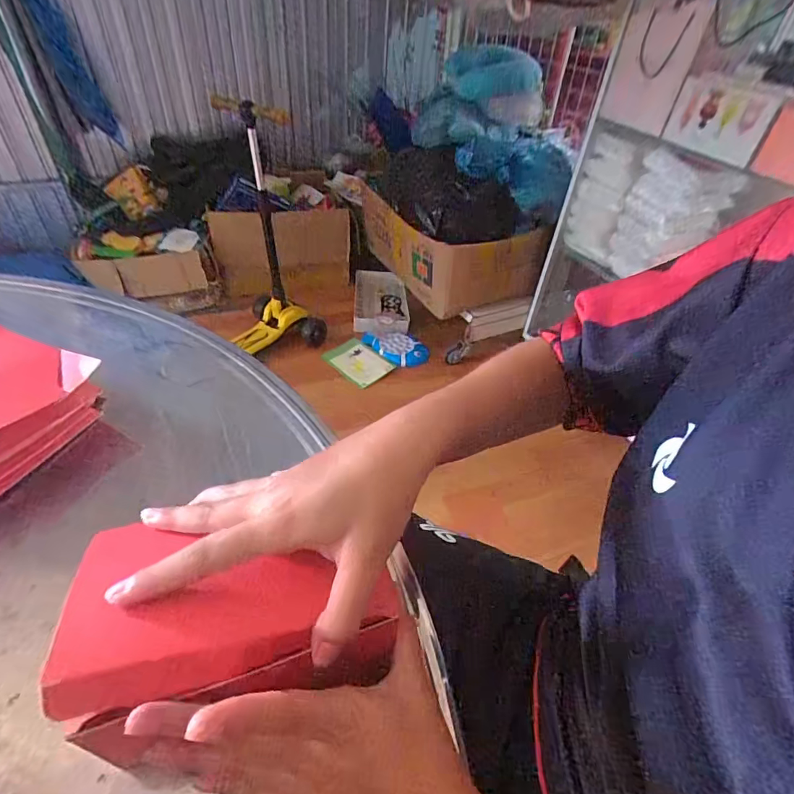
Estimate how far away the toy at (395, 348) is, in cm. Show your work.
Endpoints: (367, 332), (421, 365)
Real span ≈ 25.3 cm
Span in pixels = √((421 − 367)² + (365 − 332)²) = 63 px
Focal length ≈ 450 px
Distance = focal length × real span / span in pixels = 450 × 25.3 / 63 = 180.7 cm
